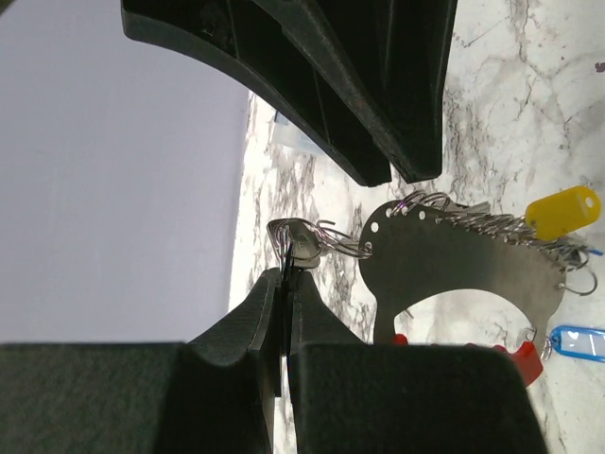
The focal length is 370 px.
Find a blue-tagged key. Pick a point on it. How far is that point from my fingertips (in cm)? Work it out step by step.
Where the fingertips would meet: at (288, 278), depth: about 14.9 cm
Blue-tagged key: at (580, 342), depth: about 26.7 cm
Ahead = object depth - fingertip depth = 26.7 - 14.9 = 11.8 cm
Right of the fingertips: about 20.8 cm
Down from the fingertips: about 6.2 cm
Total distance = sqrt(ahead^2 + right^2 + down^2) = sqrt(11.8^2 + 20.8^2 + 6.2^2) = 24.7 cm
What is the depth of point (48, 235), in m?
0.546
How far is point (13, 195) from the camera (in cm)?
51.8
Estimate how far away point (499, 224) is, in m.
0.179
